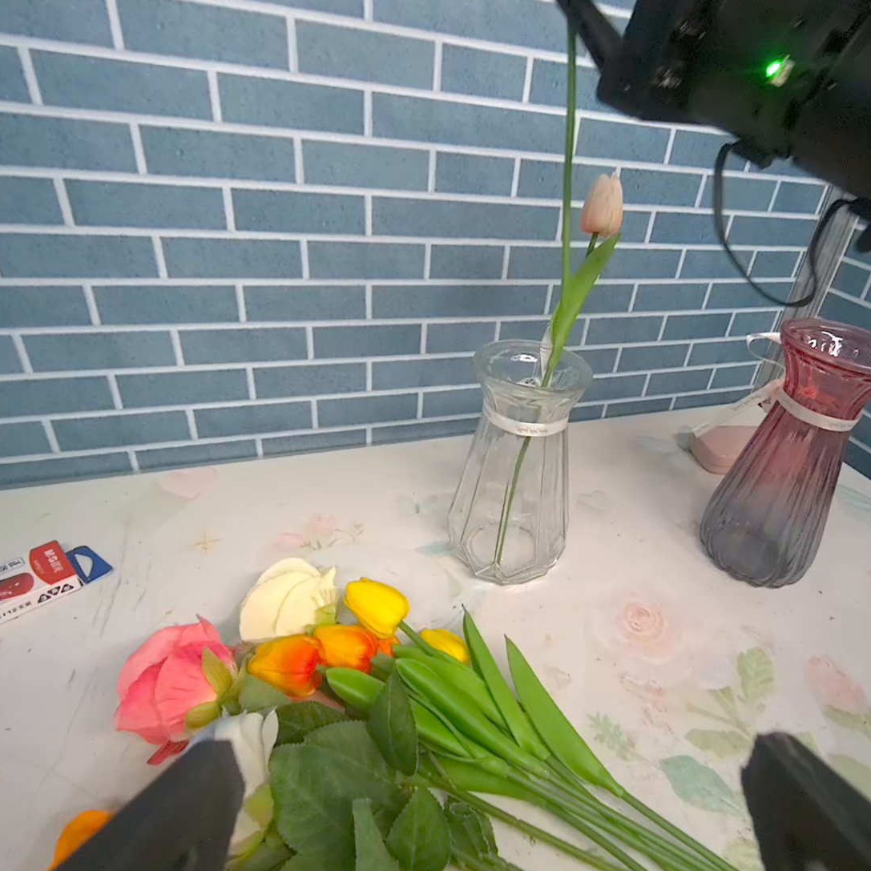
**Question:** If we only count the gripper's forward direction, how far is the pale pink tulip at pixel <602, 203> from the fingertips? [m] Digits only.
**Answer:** 0.362

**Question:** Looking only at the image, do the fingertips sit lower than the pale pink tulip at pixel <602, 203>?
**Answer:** yes

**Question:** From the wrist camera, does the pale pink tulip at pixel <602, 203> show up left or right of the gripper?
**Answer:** right

